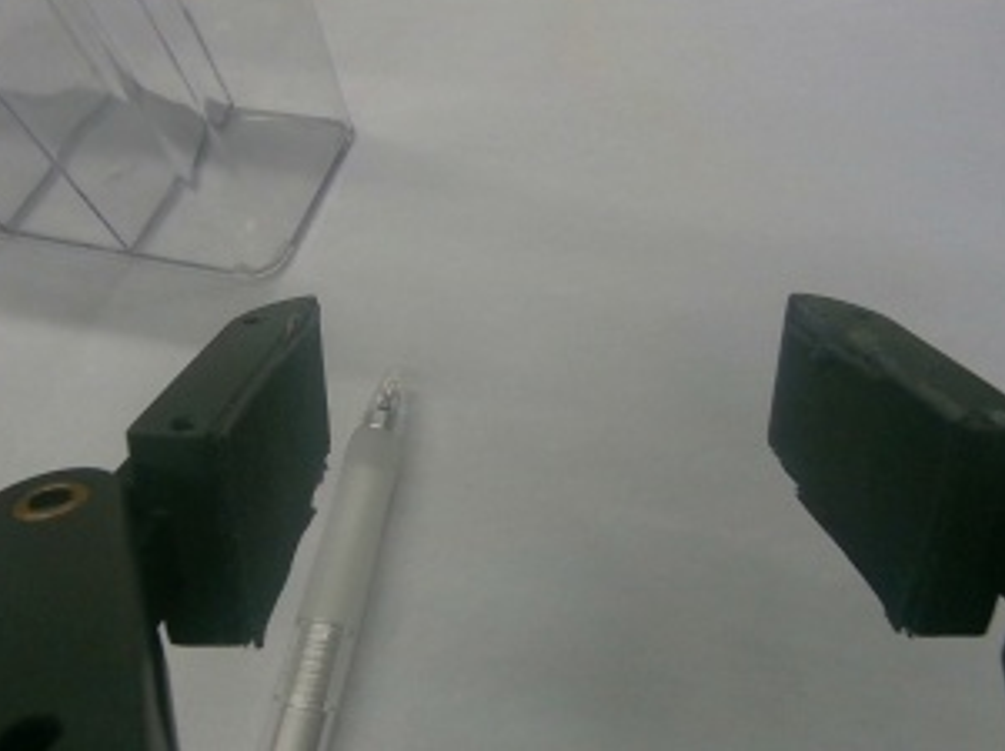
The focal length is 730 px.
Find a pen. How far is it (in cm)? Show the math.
Location: (345, 585)
Opposite edges: (323, 562), (374, 576)
Size in the image = sqrt((374 - 323)**2 + (576 - 562)**2) = 53 px
Physical size ~ 1.0 cm
Depth = focal length * physical size / size in the image = 730 * 1.0 / 53 = 13.8 cm
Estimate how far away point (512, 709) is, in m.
0.128
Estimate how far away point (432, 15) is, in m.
0.238
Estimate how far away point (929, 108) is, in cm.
19.7
